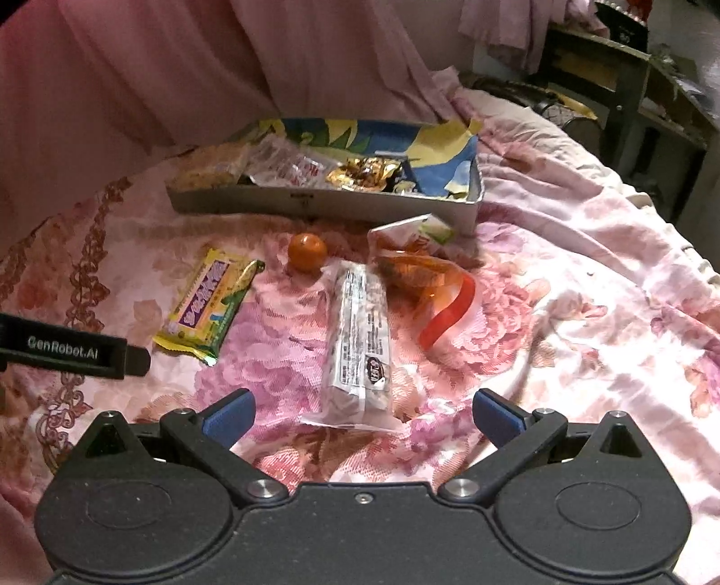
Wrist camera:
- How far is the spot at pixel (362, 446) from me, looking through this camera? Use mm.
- around 189 mm
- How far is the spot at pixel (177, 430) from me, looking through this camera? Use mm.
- around 73 mm
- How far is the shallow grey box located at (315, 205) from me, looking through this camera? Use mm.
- around 312 mm
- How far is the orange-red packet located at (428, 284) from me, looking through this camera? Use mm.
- around 246 mm
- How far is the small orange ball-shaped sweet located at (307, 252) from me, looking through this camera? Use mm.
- around 278 mm
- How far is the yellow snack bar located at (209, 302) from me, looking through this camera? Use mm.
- around 253 mm
